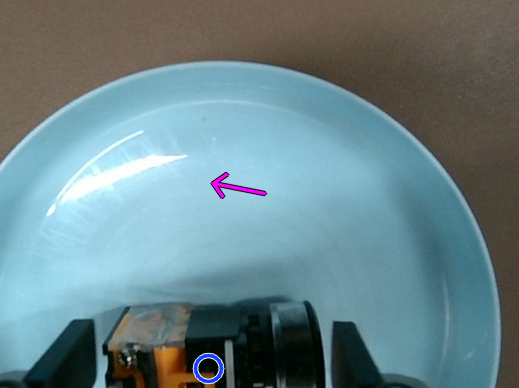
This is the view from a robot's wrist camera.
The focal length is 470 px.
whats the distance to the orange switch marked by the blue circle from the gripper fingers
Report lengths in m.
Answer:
About 0.026 metres.
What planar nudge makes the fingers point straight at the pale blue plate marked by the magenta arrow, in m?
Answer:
0.000 metres to the right, 0.059 metres up.
